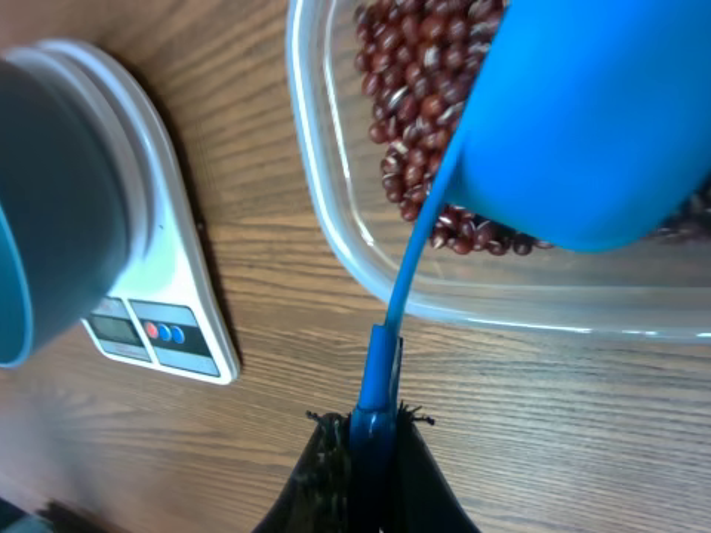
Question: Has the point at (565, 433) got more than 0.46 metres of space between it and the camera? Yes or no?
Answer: No.

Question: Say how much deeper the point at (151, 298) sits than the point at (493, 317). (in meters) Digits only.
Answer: 0.182

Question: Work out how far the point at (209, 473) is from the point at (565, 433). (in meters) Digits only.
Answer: 0.303

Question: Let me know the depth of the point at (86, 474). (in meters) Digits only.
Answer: 0.557

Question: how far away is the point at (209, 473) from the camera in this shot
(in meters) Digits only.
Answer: 0.404

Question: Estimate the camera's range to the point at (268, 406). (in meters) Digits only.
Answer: 0.326

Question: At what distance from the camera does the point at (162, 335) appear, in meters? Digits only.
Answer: 0.331

